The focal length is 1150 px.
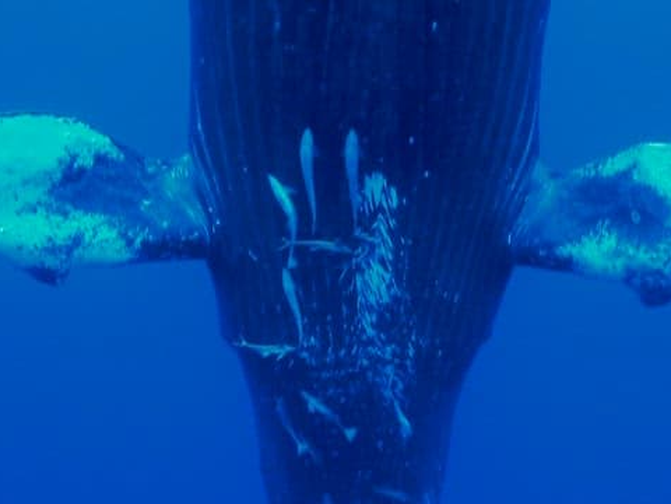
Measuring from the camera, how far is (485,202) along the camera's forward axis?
16.5 feet

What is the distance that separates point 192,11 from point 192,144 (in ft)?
2.21

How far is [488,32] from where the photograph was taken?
456 cm

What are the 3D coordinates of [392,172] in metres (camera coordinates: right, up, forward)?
(0.23, 0.32, 4.66)

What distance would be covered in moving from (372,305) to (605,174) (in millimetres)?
1264

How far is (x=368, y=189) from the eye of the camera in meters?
4.69

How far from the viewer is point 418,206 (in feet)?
15.8

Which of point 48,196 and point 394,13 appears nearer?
point 394,13

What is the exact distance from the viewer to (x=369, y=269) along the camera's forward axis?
4885 millimetres

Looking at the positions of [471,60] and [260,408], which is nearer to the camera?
[471,60]

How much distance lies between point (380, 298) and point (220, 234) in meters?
0.83

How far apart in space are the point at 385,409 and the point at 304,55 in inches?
68.1

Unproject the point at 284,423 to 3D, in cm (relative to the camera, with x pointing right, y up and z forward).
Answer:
(-24, -82, 548)

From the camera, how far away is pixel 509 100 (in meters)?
4.88

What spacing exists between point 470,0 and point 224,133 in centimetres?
122

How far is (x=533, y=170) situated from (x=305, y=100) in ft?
4.51

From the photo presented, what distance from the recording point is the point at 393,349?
5108mm

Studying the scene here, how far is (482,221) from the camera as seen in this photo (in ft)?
16.7

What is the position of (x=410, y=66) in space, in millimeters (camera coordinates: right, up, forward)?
(289, 715, 4423)

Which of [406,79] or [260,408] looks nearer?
[406,79]

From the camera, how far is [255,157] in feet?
15.8
